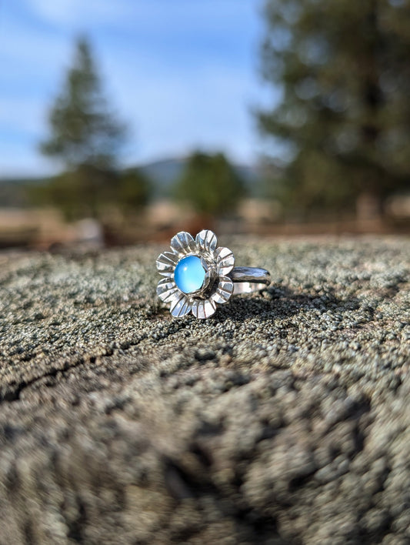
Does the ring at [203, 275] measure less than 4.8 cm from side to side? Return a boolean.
True
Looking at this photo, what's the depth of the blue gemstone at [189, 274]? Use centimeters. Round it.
15 cm
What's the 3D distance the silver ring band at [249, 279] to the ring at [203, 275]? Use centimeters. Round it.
1 cm
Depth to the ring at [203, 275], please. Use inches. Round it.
6 in
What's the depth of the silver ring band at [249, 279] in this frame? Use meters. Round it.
0.15 m
